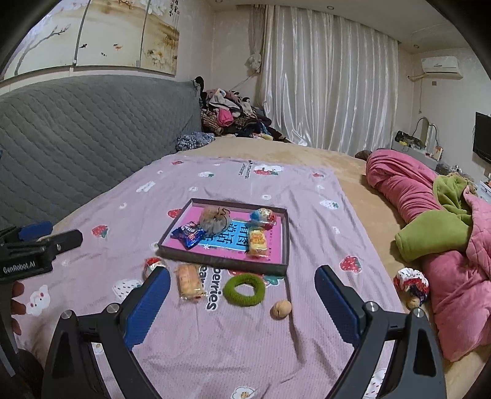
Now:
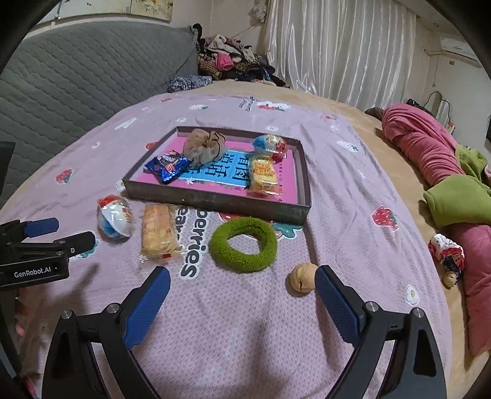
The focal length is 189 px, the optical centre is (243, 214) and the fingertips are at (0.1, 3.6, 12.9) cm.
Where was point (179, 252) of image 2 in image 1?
[204, 295]
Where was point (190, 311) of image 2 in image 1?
[213, 328]
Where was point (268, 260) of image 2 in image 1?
[259, 299]
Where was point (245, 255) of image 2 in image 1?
[245, 296]
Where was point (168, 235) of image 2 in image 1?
[198, 285]
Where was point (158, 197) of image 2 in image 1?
[184, 258]
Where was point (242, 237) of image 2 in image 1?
[244, 285]
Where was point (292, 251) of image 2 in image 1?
[275, 293]
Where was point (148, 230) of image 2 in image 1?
[184, 282]
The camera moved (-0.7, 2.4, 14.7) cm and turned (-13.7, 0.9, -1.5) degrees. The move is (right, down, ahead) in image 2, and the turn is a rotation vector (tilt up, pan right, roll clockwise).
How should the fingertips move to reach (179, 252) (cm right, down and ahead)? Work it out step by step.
Match in image 1: (204, 295)
Lens distortion: too large to triangulate
Estimated depth: about 20.7 cm
Right of the camera: about -7.5 cm
Down from the camera: about 4.4 cm
From the fingertips = (right, down, depth) - fingertips = (-7.5, 4.4, 20.7) - (0.1, 3.6, 12.9) = (-7.6, 0.8, 7.8) cm
Between the fingers? no
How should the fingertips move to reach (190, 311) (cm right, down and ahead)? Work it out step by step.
Match in image 1: (213, 328)
Lens distortion: too large to triangulate
Estimated depth: about 16.2 cm
Right of the camera: about -5.3 cm
Down from the camera: about 9.4 cm
From the fingertips = (right, down, depth) - fingertips = (-5.3, 9.4, 16.2) - (0.1, 3.6, 12.9) = (-5.4, 5.8, 3.3) cm
Between the fingers? no
